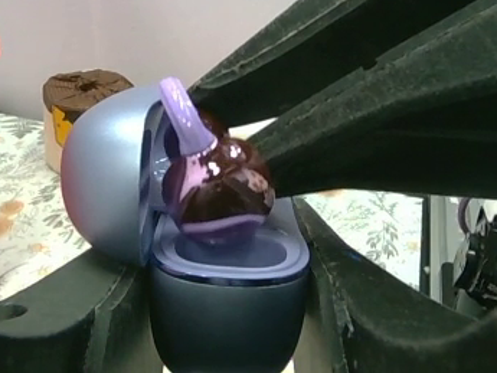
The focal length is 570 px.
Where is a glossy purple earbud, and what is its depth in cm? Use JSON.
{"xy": [219, 195], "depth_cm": 9.2}
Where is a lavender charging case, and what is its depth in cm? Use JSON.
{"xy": [225, 303], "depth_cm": 8.7}
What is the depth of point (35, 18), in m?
0.85
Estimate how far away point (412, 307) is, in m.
0.08
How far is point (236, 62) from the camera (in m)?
0.10
